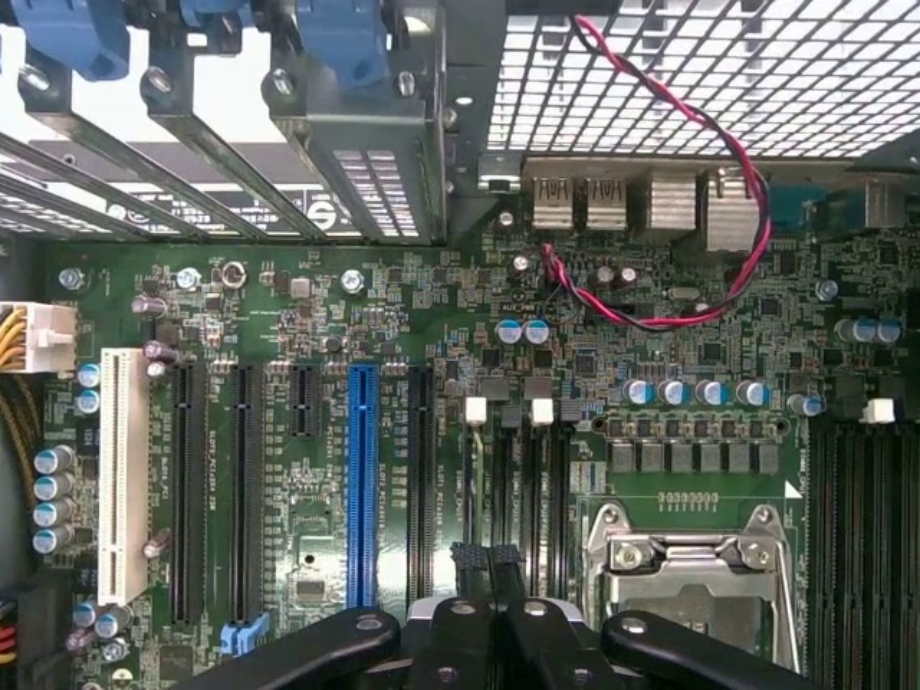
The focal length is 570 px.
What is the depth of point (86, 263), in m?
0.20
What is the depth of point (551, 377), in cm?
20.2
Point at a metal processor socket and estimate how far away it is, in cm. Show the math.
Position in the image: (690, 577)
Edge pixels: (598, 588), (792, 588)
Span in the image = 792 - 598 = 194 px
True span ≈ 7.0 cm
Depth = focal length * true span / span in the image = 570 * 7.0 / 194 = 20.6 cm
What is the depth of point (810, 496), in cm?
20.3
